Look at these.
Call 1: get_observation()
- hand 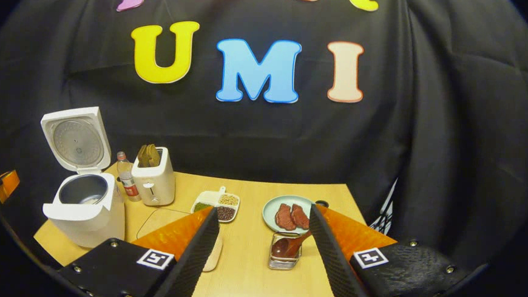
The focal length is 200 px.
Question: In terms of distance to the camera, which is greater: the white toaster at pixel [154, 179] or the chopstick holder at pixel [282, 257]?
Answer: the white toaster

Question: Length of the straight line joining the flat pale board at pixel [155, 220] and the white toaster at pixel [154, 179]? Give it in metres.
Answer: 0.167 metres

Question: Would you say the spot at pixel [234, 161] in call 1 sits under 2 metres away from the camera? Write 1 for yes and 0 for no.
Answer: 1

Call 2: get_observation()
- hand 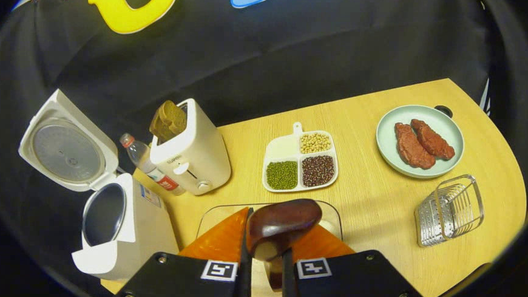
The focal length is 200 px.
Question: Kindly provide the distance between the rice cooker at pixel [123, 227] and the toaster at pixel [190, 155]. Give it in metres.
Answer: 0.204 metres

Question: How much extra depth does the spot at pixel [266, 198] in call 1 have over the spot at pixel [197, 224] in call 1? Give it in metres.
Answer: 0.595 metres

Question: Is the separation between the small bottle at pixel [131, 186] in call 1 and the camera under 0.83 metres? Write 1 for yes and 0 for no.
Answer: 1

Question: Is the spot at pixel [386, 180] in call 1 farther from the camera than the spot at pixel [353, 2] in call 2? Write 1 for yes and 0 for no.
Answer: 1

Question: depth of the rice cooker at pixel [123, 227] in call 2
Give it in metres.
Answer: 0.240 metres

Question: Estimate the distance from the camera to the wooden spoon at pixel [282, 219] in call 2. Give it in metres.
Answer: 0.081 metres

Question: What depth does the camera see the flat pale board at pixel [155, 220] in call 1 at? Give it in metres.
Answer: 0.549 metres

